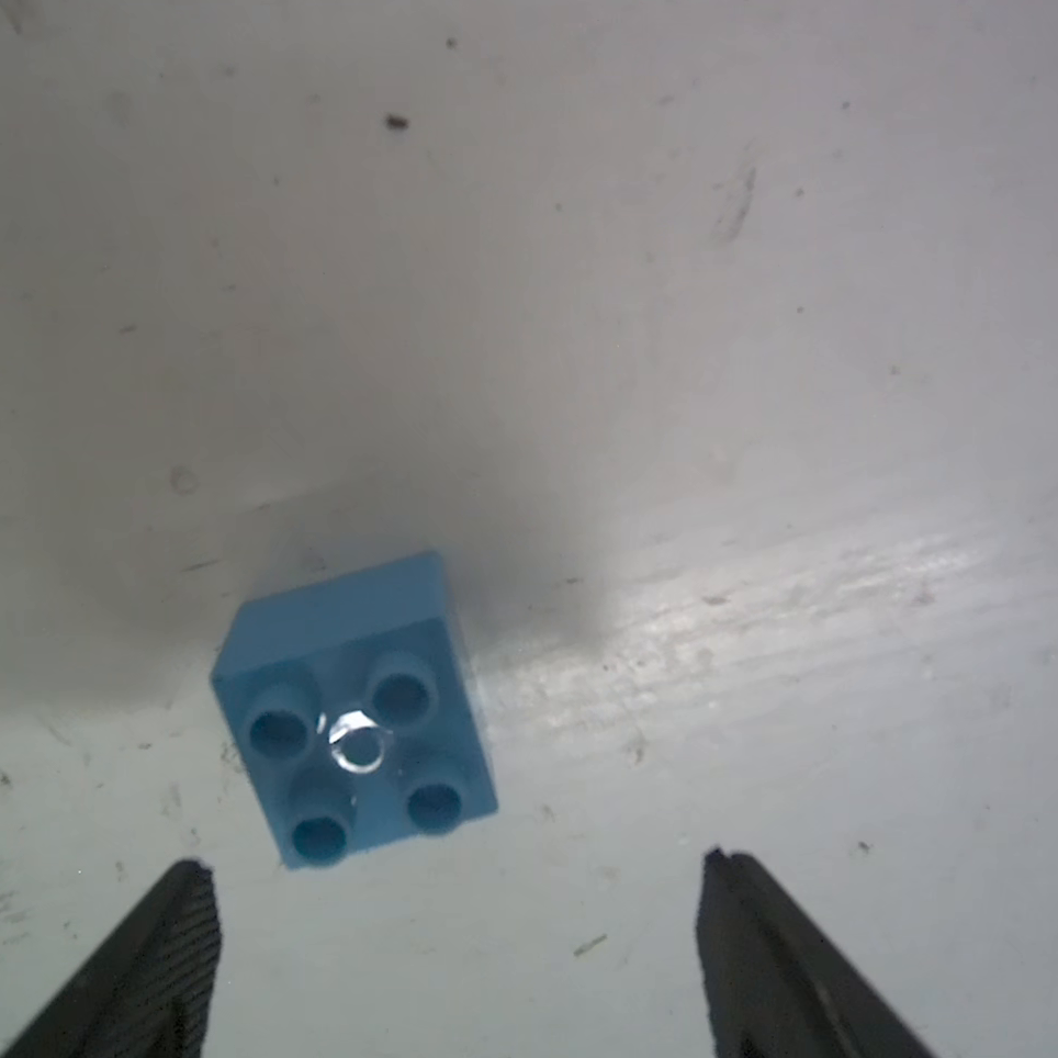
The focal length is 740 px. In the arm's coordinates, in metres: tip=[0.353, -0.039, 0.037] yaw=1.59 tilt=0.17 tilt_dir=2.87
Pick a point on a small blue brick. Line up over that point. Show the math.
Small blue brick: pixel (338, 683)
Spot straight below the gripper: (467, 847)
Offset right in the image ≈ -0.017 m
Offset up in the image ≈ 0.024 m
Image right, in the arm's axes = (cos(yaw), sin(yaw)) = (cos(1.59), sin(1.59)) = (-0.019, 1.000)
Image up, in the arm's axes = (-sin(yaw), cos(yaw)) = (-1.000, -0.019)
Move = offset right * image right + offset up * image up = -0.017 * (-0.019, 1.000) + 0.024 * (-1.000, -0.019) = (-0.024, -0.017) m
Target = tip + move = (0.353, -0.039) + (-0.024, -0.017) = (0.329, -0.056) m
Distance to move = sqrt((-0.024)^2 + (-0.017)^2) = 0.029 m
Lined up to begin with (within 0.02 m)? 0.029 >= 0.02, so no
